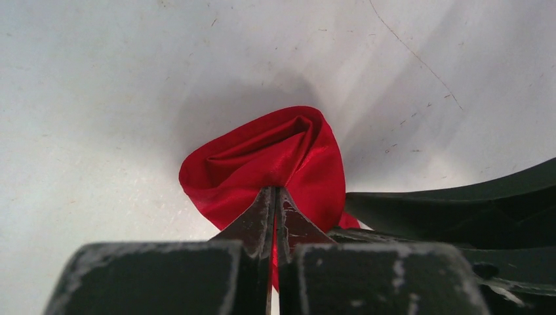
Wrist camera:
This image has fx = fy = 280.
How far past the fingertips, in the pointing direction, is the red cloth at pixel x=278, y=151 (mm)? Don't use digits.
Thirteen millimetres
